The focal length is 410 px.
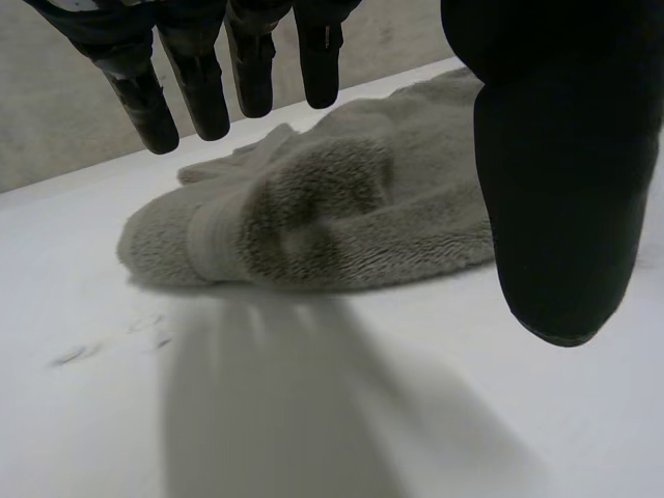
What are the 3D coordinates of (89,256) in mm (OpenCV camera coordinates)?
(-198, 4, 330)

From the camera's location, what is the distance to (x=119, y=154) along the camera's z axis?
69.2 centimetres

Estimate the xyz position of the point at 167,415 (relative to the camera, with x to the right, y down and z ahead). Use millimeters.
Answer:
(-66, 65, 162)

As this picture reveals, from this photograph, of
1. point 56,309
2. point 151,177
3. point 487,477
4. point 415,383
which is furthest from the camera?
point 151,177

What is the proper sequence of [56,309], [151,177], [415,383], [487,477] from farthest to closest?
[151,177] > [56,309] > [415,383] > [487,477]

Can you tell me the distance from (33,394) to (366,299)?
6.43 inches

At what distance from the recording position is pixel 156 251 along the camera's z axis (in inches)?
9.24

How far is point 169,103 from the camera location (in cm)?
68.8

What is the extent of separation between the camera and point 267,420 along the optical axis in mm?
150

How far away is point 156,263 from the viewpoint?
23.6cm

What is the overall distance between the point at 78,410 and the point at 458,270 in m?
0.186

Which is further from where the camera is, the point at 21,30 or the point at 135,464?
the point at 21,30

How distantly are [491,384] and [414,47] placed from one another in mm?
807

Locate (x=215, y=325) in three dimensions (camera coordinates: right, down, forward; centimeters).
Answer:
(-6.0, 3.7, 20.9)

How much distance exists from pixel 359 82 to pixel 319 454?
771 millimetres

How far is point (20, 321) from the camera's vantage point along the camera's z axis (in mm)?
257

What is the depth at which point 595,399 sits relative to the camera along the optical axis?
135 millimetres

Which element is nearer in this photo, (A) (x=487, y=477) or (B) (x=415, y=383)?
(A) (x=487, y=477)

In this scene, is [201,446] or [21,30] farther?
[21,30]

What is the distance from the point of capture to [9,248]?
1.301ft

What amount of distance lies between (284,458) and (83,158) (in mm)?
709

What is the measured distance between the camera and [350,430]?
0.462 ft

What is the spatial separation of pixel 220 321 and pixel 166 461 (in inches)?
3.04
